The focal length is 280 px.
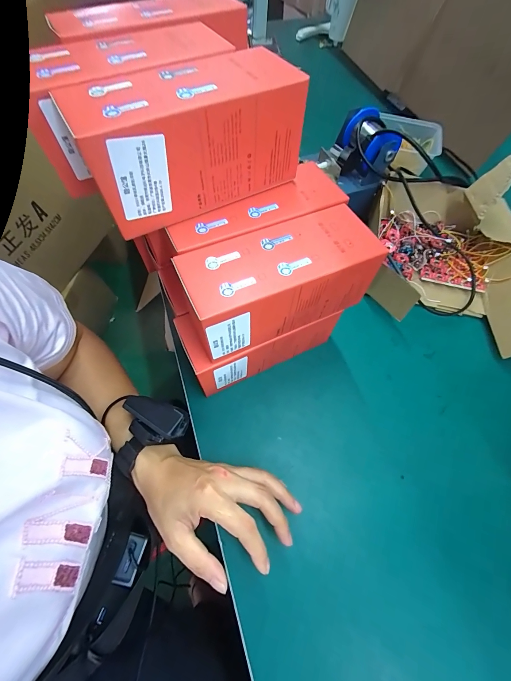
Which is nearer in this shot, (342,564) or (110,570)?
(342,564)

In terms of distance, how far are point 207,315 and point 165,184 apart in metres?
0.12

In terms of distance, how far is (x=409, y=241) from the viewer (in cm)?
46.3

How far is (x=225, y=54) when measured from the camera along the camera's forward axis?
237 mm

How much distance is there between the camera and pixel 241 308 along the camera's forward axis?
0.23 meters

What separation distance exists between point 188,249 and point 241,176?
0.09m

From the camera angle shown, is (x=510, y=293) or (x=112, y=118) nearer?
(x=112, y=118)

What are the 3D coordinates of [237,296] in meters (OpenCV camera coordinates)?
(-0.015, -0.037, 0.234)

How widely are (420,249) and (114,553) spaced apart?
0.61m

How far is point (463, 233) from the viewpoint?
476mm

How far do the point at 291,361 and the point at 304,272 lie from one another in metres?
0.17

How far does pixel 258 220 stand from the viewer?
0.28m

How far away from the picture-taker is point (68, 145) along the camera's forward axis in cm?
23.8

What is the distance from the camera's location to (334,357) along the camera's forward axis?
0.40 metres

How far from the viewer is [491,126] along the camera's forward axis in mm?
1143

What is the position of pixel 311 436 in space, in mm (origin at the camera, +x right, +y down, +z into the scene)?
(71, 122, 358)

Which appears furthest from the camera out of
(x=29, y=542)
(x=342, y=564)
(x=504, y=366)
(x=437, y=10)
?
(x=437, y=10)

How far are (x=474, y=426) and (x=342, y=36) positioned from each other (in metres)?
1.10

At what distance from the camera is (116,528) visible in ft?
1.18

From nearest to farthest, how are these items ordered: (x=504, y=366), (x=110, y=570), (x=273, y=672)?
(x=273, y=672)
(x=110, y=570)
(x=504, y=366)

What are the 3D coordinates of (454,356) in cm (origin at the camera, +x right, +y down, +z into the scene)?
(28.0, 2.2, 39.6)

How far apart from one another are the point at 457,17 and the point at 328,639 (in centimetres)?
131.8

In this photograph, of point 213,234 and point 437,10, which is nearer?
point 213,234
